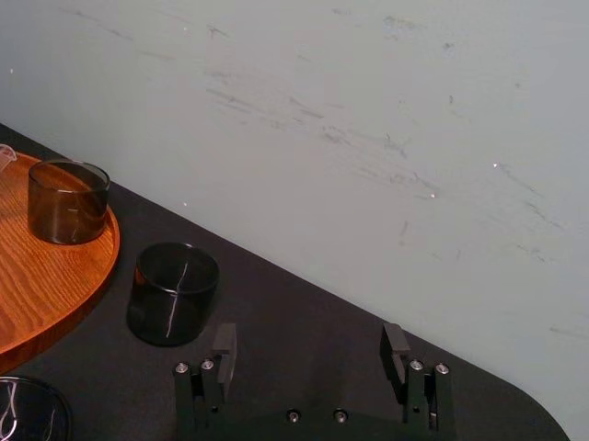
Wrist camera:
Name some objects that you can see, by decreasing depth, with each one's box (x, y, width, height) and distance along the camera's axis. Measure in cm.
dark glass cup: [127, 243, 92, 103]; 32.5 cm
dark glass cup: [28, 160, 82, 84]; 31.8 cm
round wooden tray: [0, 154, 121, 219]; 29.0 cm

